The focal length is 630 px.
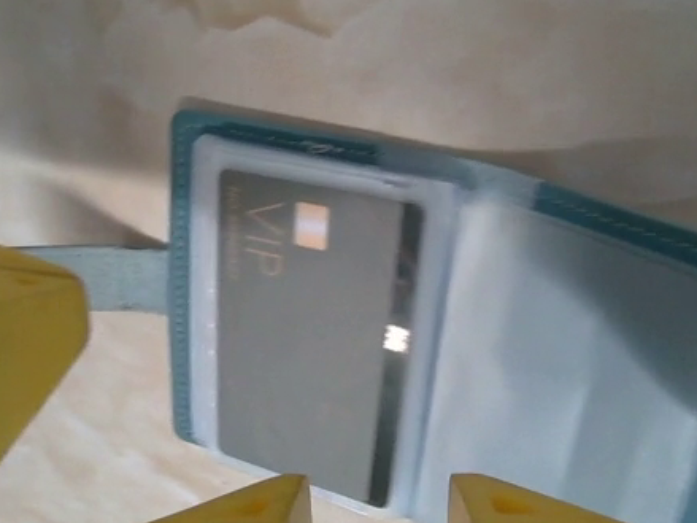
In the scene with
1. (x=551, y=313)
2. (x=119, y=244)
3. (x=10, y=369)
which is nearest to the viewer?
(x=10, y=369)

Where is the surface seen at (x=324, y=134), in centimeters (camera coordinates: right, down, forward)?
(-0.6, -3.2, 15.6)

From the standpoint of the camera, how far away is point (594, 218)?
131mm

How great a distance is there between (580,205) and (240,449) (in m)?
0.118

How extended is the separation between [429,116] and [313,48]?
33 millimetres

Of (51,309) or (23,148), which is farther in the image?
(23,148)

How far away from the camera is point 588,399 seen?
0.465 feet

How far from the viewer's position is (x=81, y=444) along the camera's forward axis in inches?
9.07

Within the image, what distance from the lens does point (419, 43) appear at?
0.462ft

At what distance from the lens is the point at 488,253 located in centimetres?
14.0

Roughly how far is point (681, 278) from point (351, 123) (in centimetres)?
8.2

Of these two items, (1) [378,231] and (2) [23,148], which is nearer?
(1) [378,231]

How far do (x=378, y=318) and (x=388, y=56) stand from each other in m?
0.061

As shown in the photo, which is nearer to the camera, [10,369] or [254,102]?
[10,369]

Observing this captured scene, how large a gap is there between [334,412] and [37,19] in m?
0.139

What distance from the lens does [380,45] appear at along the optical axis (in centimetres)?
14.4

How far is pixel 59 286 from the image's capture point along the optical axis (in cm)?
13.0

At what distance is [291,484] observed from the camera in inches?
3.34

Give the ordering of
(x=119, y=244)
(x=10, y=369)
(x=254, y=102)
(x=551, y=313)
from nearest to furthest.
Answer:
(x=10, y=369) < (x=551, y=313) < (x=254, y=102) < (x=119, y=244)

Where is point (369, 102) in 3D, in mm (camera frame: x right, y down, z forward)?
(5, -38, 150)

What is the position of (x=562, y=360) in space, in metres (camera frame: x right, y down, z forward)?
(0.049, 0.023, 0.141)

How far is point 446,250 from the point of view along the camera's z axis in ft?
0.461

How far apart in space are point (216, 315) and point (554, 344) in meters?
0.090
